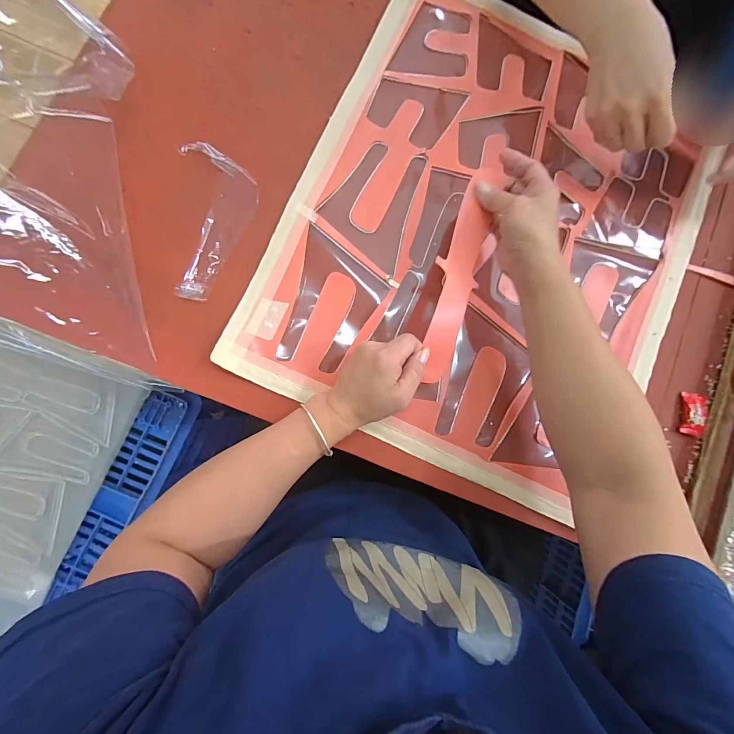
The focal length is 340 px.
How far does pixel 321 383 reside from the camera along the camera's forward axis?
14.71 inches

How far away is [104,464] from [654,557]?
0.769 meters

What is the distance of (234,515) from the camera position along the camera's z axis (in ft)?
0.942

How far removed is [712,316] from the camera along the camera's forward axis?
42.8cm

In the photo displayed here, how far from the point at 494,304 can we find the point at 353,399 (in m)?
0.234

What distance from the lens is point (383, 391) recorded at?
0.316 m

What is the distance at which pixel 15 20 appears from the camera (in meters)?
0.399

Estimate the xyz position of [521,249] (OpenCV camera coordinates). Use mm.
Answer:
(144, -110, 317)

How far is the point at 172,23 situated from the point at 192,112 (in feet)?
0.387

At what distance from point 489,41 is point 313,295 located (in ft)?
1.348

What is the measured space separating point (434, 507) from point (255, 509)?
9.96 inches

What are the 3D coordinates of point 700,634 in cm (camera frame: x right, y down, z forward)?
(19.5, 15.6, 19.8)

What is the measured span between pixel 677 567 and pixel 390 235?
1.251 ft

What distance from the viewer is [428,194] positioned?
405 mm

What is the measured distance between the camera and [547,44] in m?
0.445

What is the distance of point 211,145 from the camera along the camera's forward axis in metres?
0.385

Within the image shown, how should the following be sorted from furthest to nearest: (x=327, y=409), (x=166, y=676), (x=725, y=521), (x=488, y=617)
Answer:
(x=725, y=521) → (x=327, y=409) → (x=488, y=617) → (x=166, y=676)

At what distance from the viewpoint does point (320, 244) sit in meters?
0.387

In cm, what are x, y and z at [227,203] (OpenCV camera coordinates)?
(-15.8, -18.5, 38.5)

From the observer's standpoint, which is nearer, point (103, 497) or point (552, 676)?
point (552, 676)

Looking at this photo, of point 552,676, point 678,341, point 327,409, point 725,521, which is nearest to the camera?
point 552,676

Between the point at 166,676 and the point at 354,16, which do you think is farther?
the point at 354,16

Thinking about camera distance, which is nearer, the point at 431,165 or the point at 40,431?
the point at 431,165
